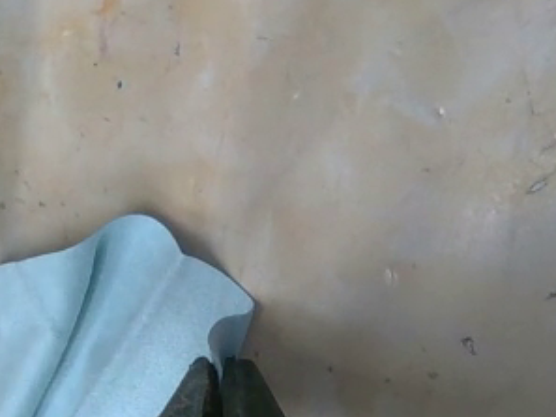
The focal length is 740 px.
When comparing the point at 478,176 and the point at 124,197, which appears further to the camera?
the point at 124,197

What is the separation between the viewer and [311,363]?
0.467 ft

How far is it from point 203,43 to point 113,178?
0.036 meters

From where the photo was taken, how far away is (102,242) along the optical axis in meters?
0.160

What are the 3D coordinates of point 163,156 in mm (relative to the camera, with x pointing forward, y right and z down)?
(156, -24, -11)

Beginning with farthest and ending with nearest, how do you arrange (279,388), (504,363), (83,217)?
(83,217) → (279,388) → (504,363)

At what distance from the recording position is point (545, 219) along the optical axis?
121 mm

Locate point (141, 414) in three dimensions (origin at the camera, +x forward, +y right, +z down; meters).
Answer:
(0.157, -0.030, 0.045)

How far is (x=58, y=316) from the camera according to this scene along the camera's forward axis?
0.537ft

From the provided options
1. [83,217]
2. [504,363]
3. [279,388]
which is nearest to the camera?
[504,363]

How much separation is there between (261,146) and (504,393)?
2.52 inches

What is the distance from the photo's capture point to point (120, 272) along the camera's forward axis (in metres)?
0.158

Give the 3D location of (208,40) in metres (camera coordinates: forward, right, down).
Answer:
(0.149, -0.014, -0.033)

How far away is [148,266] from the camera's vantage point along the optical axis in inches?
6.11

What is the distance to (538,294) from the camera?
122 millimetres

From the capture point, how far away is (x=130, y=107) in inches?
6.28

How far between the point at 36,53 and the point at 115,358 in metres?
0.073

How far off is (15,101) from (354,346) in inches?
3.96

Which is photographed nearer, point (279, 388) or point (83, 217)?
point (279, 388)

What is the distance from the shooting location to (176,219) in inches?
6.13

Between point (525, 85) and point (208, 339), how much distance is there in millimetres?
76

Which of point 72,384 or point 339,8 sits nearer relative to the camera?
point 339,8

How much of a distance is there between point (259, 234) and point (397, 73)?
4.1cm
